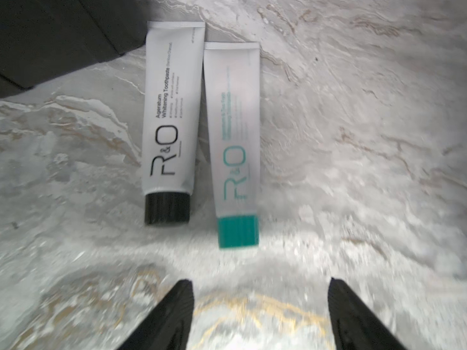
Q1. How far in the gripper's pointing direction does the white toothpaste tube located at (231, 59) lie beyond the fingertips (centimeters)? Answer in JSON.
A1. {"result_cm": 14.4}

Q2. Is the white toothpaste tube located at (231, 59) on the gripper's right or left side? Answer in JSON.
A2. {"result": "left"}

